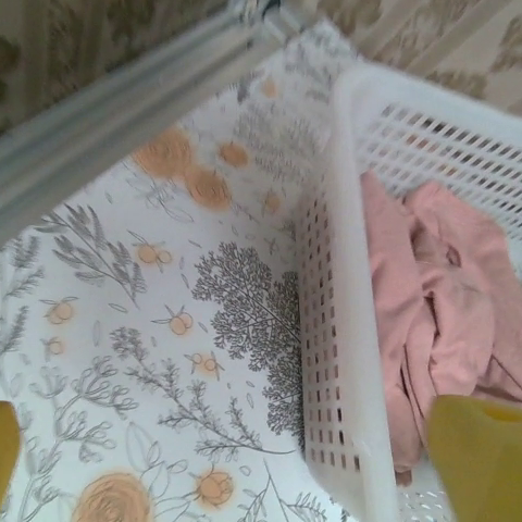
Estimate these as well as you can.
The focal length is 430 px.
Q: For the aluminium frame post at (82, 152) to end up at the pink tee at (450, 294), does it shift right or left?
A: right
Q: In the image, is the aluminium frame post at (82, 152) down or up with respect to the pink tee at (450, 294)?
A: up
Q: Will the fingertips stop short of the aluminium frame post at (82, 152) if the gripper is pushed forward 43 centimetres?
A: no
